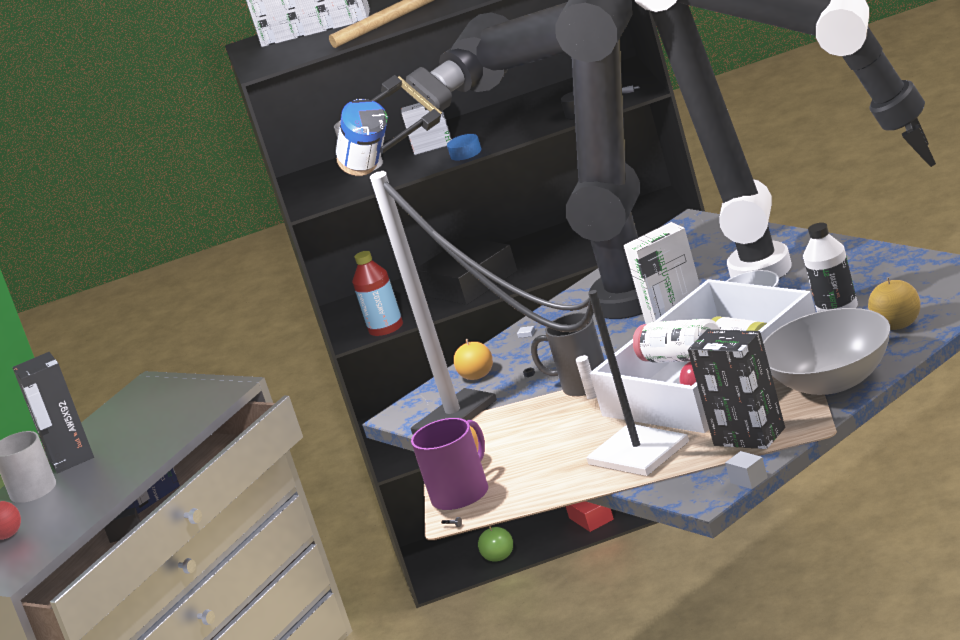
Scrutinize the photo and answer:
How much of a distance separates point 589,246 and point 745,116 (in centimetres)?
199.3

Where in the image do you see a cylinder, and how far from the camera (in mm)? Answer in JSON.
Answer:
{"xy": [586, 376], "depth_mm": 4203}

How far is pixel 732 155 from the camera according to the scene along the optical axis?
4348mm

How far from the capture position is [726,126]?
14.217ft

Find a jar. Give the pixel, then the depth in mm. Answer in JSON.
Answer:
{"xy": [361, 136], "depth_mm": 4423}

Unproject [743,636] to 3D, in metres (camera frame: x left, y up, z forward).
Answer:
(-0.473, -0.568, 4.941)

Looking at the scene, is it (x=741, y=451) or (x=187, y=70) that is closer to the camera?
(x=741, y=451)

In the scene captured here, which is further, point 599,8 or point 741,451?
point 599,8

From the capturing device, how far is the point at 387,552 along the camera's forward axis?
5582 mm

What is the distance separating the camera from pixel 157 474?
16.013ft

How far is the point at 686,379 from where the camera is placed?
4.094 metres

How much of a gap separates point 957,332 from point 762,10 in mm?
577

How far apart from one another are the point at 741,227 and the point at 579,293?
1.105ft

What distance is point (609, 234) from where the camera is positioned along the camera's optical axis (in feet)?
14.406

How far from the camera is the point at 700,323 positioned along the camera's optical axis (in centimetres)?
406.5

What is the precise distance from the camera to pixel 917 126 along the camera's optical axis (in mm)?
4244

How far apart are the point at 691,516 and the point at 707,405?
198 mm

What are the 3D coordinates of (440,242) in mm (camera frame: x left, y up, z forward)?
(59, 115, 4087)

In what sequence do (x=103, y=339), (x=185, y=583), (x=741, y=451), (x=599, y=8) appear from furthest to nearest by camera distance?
1. (x=103, y=339)
2. (x=185, y=583)
3. (x=599, y=8)
4. (x=741, y=451)
